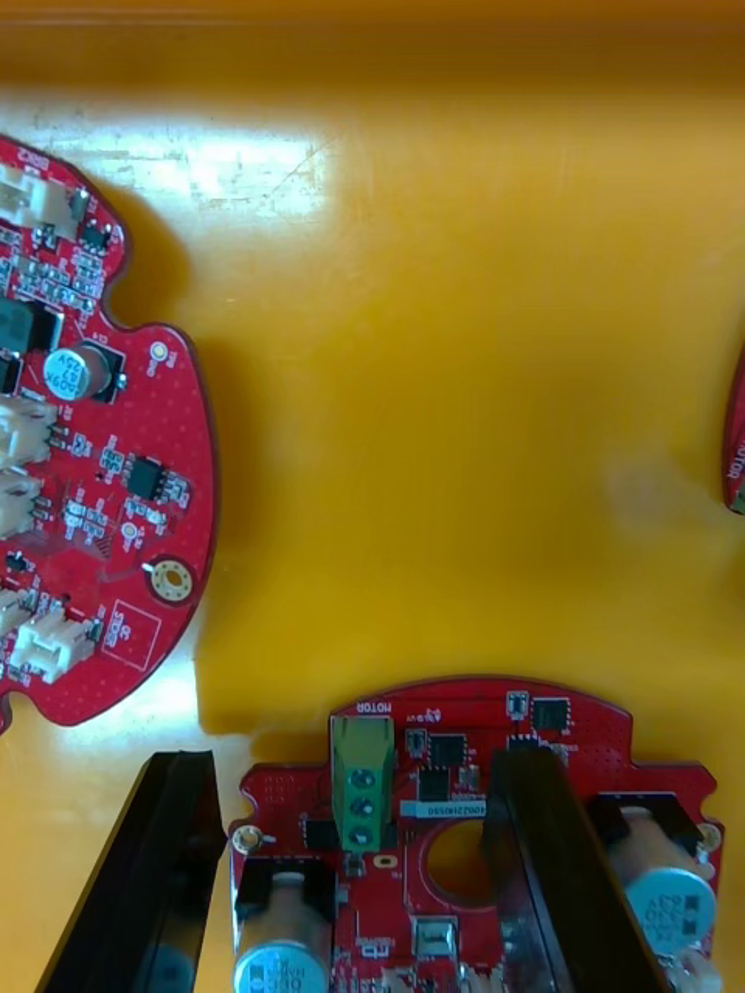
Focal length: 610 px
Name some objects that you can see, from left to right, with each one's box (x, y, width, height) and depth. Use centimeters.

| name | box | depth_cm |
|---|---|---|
| red circuit board | [0, 137, 217, 594] | 8.4 |
| red circuit board | [231, 676, 485, 317] | 11.5 |

